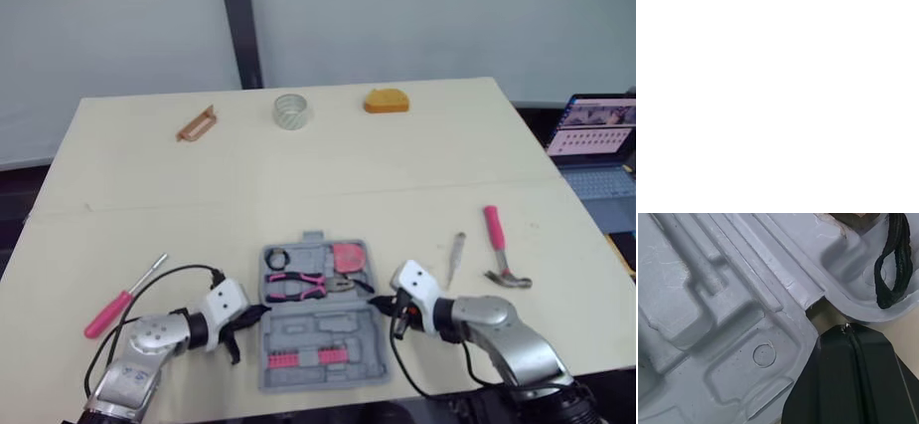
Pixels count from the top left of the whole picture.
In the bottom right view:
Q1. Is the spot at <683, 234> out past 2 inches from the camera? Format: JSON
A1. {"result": true}

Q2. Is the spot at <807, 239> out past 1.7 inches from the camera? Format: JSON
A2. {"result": true}

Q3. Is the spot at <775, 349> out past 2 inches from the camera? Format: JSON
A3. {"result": true}

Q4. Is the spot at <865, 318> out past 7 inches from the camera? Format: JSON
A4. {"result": false}

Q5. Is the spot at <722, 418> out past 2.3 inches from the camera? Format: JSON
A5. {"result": true}

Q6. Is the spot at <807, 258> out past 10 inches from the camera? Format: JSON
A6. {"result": false}

